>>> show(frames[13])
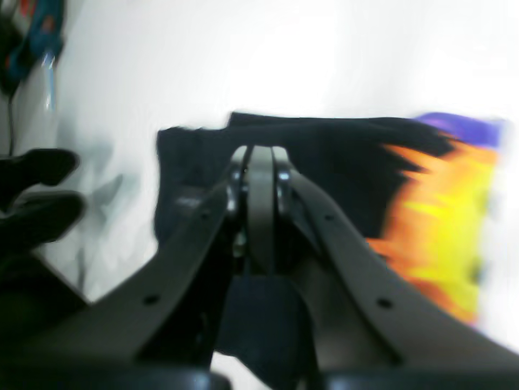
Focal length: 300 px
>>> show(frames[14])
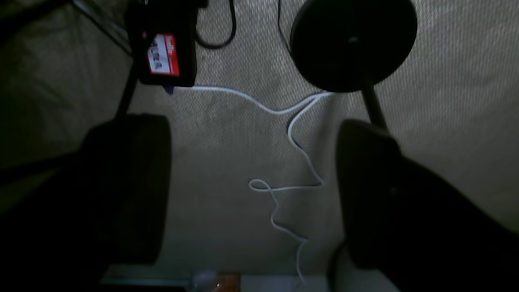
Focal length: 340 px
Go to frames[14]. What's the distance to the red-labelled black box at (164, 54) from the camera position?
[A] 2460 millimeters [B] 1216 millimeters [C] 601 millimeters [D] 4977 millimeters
[C] 601 millimeters
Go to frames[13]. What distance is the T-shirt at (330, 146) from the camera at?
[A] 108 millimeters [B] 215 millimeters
[B] 215 millimeters
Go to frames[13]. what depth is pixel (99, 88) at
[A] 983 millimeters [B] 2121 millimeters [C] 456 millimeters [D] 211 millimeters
[C] 456 millimeters
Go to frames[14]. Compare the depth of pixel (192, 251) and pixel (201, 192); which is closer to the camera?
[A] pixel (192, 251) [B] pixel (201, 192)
[B] pixel (201, 192)
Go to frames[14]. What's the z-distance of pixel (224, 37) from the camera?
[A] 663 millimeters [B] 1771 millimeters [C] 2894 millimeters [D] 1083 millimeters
[A] 663 millimeters
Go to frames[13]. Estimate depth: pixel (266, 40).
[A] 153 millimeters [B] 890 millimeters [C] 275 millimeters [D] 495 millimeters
[C] 275 millimeters
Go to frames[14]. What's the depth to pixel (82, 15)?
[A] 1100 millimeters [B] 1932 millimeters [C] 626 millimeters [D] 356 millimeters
[C] 626 millimeters
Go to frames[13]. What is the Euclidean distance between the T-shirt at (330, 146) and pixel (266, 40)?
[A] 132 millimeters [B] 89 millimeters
[A] 132 millimeters
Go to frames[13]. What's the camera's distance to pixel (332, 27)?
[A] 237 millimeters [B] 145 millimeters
[A] 237 millimeters
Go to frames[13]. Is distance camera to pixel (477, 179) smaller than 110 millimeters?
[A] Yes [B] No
[B] No
